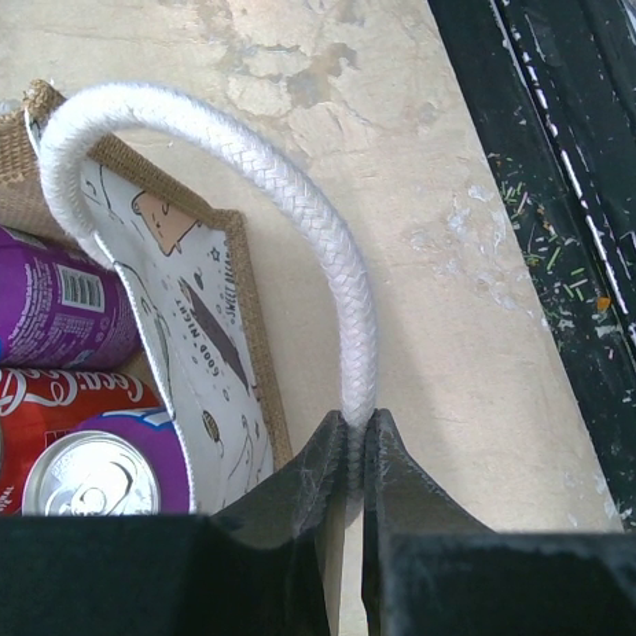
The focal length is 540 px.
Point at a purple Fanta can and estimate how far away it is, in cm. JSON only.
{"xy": [28, 301], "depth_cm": 22.1}
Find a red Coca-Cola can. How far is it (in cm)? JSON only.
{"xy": [6, 415], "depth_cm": 20.3}
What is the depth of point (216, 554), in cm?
4.1
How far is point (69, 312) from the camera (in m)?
0.244
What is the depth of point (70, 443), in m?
0.198
